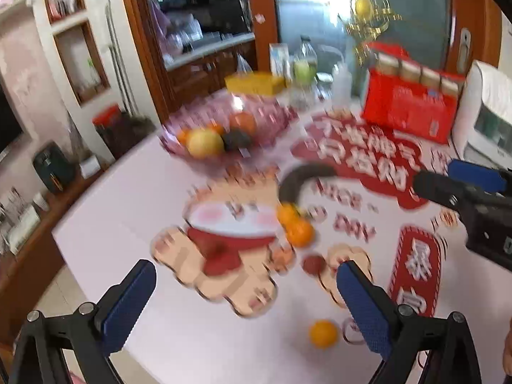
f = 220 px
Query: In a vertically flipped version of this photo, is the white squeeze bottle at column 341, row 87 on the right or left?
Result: right
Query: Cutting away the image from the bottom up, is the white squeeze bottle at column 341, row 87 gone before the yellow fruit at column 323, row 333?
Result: no
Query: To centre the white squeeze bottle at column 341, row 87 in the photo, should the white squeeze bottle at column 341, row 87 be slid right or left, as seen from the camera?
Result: left
